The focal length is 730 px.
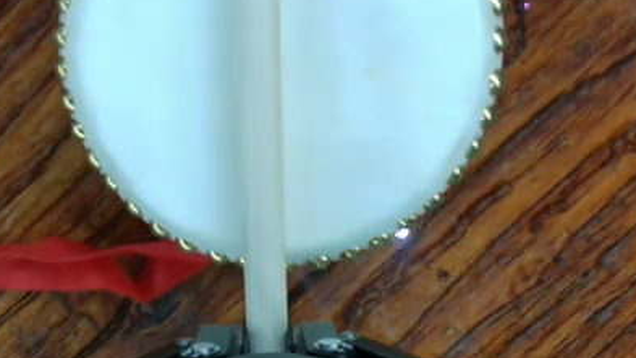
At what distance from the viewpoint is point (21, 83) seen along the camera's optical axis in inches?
14.58

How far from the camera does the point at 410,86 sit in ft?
0.865

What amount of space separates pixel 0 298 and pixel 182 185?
7.54 inches

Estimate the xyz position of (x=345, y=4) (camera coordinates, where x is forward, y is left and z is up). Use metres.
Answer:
(0.254, -0.010, 0.061)

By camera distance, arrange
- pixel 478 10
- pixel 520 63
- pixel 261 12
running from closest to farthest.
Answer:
pixel 261 12, pixel 478 10, pixel 520 63

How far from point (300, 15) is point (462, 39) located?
0.058 metres

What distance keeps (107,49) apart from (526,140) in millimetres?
227

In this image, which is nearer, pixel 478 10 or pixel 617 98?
pixel 478 10

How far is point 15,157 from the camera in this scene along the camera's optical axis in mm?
380

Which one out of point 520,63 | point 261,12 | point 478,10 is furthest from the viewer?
point 520,63

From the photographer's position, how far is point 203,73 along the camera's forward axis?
0.258 metres

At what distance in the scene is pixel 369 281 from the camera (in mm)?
404

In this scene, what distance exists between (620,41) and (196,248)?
24.0 centimetres

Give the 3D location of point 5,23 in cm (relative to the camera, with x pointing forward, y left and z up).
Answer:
(36.3, 15.9, 7.9)

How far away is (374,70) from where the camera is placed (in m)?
0.261

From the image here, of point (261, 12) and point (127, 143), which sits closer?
point (261, 12)

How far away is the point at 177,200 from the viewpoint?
271mm

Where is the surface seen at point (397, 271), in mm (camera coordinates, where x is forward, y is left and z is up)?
(403, -43, -50)

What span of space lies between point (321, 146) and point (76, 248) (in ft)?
0.594

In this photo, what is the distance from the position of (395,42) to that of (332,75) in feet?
0.082

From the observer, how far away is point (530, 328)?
41.3cm

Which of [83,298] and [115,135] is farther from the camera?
[83,298]

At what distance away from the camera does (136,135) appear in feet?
0.867
